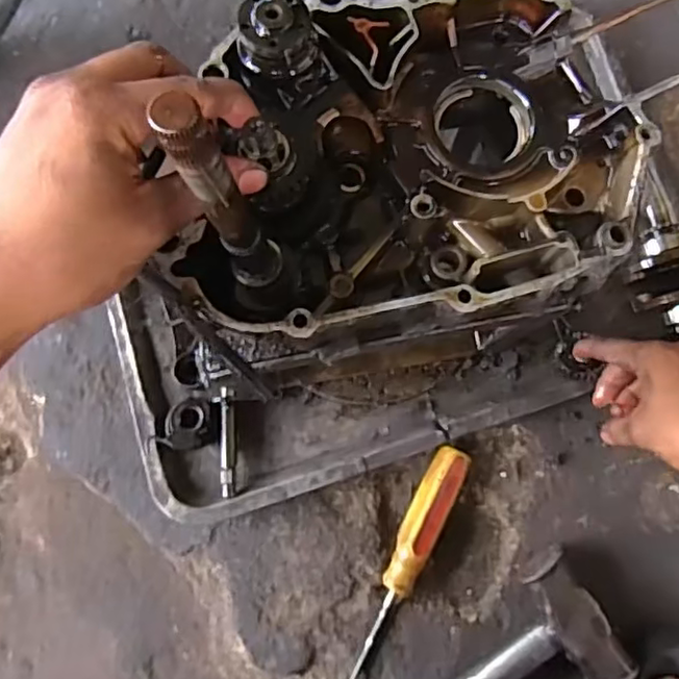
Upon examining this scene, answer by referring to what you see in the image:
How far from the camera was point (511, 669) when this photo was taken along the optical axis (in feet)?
1.64

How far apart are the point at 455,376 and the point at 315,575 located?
191mm

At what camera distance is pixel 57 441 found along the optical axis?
569 mm

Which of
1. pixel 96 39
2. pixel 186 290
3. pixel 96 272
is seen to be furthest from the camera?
pixel 96 39

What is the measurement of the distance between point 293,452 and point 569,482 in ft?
0.75

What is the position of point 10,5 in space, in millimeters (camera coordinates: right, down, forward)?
(-289, -295, 558)

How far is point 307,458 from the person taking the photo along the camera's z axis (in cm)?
54.9

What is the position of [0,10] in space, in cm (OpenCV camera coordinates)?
(-29.6, -28.8, 55.5)

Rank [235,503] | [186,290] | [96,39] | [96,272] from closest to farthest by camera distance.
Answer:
[96,272] → [186,290] → [235,503] → [96,39]

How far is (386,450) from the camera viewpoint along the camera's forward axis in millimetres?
533

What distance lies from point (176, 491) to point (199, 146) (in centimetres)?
41.4

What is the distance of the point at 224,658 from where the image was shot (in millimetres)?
552

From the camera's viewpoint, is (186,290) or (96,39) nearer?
(186,290)

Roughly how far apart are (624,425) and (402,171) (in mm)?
262

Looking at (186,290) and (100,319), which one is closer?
(186,290)

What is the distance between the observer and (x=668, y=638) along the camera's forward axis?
0.51 meters

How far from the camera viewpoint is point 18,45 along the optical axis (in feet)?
1.99

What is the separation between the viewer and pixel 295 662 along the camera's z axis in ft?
1.76

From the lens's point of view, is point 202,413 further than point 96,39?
No

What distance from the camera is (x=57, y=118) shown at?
0.23m

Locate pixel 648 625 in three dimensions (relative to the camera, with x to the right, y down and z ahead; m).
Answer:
(0.238, 0.216, 0.513)

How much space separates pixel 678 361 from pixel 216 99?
1.122 feet

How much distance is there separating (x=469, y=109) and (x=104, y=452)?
0.40 m
